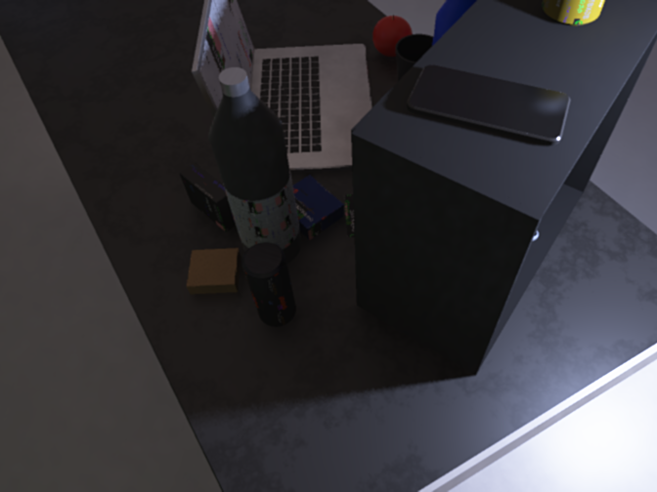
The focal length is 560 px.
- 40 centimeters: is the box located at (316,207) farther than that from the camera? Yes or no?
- yes
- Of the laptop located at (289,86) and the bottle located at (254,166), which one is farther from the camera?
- The laptop, by depth.
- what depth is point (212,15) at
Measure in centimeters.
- 87 centimeters from the camera.
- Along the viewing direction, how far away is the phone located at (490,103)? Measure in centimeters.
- That's 52 centimeters.
